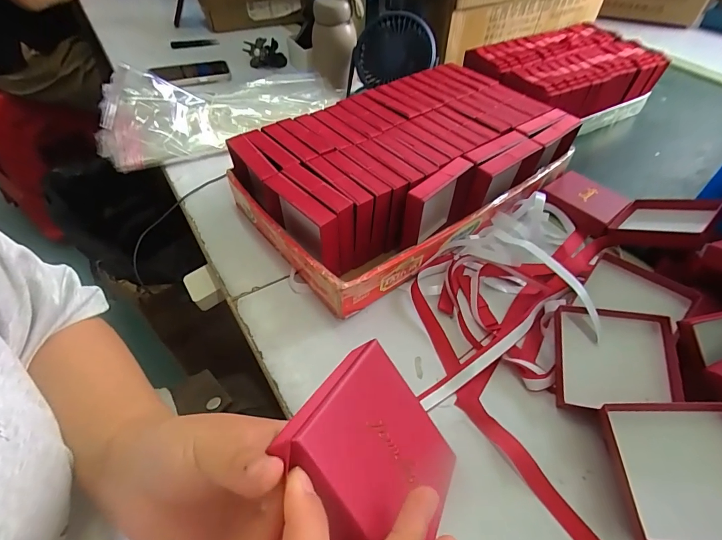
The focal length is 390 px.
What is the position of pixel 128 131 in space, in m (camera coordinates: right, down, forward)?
(-0.321, -0.192, 0.533)

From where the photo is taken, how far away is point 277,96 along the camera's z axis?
62.8 centimetres

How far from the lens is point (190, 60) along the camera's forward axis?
830 millimetres

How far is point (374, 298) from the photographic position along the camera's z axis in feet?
1.316

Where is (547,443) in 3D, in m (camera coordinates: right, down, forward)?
(0.155, 0.145, 0.322)

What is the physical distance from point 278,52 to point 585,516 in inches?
34.95

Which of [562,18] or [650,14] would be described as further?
[650,14]

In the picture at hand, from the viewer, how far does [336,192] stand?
0.376 m

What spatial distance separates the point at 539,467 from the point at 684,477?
9.3cm

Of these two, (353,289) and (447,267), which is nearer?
(353,289)

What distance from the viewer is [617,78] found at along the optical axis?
617 mm

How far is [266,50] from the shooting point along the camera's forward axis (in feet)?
2.621

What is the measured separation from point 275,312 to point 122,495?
8.64 inches

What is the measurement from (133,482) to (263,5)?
3.387 ft

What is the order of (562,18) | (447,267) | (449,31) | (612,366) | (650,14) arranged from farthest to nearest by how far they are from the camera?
(650,14) > (562,18) > (449,31) > (447,267) > (612,366)

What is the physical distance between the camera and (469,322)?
0.399 metres

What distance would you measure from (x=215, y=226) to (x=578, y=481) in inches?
18.02

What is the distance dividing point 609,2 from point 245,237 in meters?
1.375

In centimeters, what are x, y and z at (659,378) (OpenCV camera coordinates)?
(26.1, 9.4, 33.6)

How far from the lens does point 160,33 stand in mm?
906

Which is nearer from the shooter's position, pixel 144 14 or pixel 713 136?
pixel 713 136

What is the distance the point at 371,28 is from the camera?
666 millimetres

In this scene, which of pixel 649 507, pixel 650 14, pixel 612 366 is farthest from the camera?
pixel 650 14
